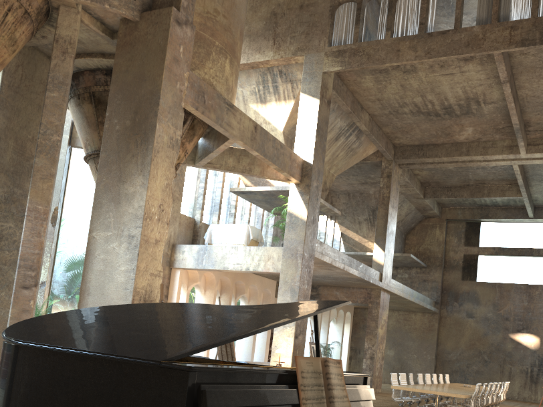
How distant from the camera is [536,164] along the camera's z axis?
75.0 ft

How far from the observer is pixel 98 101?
481 inches

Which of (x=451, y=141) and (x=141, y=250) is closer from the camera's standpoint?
(x=141, y=250)

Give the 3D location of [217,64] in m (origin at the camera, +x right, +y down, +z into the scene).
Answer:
(-1.10, -2.82, 12.61)

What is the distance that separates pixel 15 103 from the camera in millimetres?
11305

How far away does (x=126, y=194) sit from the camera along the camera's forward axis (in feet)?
30.5

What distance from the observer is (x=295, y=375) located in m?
2.09

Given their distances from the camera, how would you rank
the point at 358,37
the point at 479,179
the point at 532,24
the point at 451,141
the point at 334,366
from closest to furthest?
1. the point at 334,366
2. the point at 532,24
3. the point at 358,37
4. the point at 451,141
5. the point at 479,179

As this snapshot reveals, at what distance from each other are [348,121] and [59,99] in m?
12.3

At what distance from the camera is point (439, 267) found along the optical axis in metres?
29.8

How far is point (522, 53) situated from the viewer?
50.4ft

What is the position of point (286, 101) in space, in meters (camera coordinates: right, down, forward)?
(0.45, -2.99, 17.97)

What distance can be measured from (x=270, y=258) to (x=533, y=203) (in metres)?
17.2

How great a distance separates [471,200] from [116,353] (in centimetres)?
2882

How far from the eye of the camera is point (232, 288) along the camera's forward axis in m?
20.1

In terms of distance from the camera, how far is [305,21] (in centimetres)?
1715

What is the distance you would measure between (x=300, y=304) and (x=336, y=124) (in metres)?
17.7

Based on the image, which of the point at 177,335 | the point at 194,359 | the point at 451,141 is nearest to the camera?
the point at 177,335

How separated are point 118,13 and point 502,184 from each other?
2027 cm

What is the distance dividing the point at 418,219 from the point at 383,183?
8764mm

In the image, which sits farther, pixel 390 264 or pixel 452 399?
pixel 390 264

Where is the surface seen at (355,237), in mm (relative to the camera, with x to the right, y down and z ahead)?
(4192, 1705, 29277)

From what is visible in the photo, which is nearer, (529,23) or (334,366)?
(334,366)
